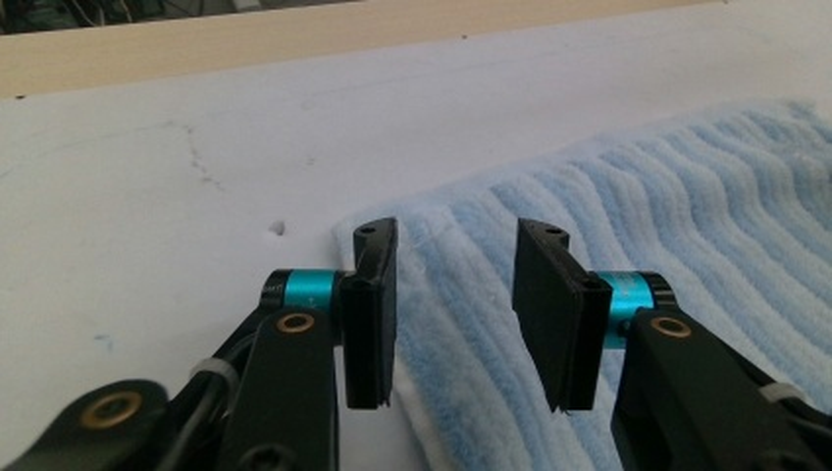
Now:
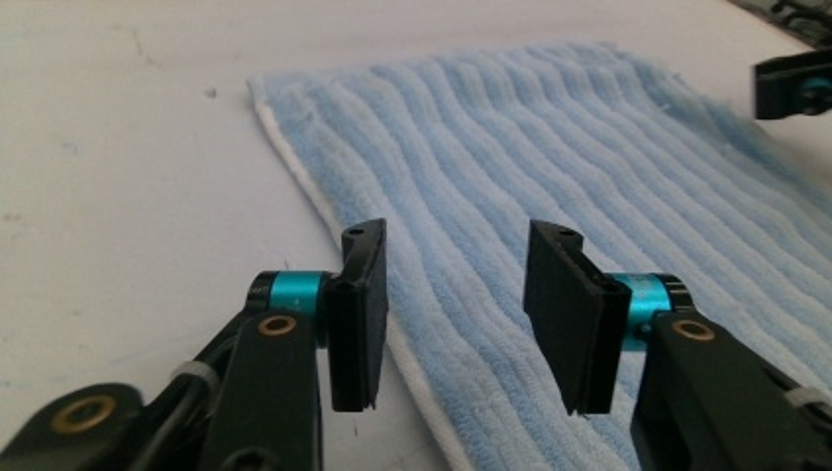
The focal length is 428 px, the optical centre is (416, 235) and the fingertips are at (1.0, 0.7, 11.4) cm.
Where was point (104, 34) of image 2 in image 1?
[155, 136]
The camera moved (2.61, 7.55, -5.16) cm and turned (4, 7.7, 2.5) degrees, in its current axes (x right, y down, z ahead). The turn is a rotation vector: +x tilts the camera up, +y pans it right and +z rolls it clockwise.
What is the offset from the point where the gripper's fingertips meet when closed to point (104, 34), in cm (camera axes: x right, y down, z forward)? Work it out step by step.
Same point in image 1: (155, 136)
Lens distortion: small
Corrected for the turn = (155, 136) rotated by (-4, -7.7, -2.5) degrees = (69, 173)
Disparity in y = 173 - 34 = 139 px
Pixels from centre = 173 - 235 = -62 px
Depth = (focal length * move down - pixels from centre * move ahead) / disparity = (428 * 7.55 - (-62) * (-5.16)) / 139 = (3231.4 - 319.92) / 139 = 2911.48 / 139 = 20.9 cm
Right of the camera ≈ -15.4 cm
Down from the camera ≈ -10.0 cm
Offset = (right, down, depth) - fingertips = (-15.4, -10.0, 20.9) - (1.0, 0.7, 11.4) = (-16.4, -10.7, 9.5) cm
Between the fingers? no
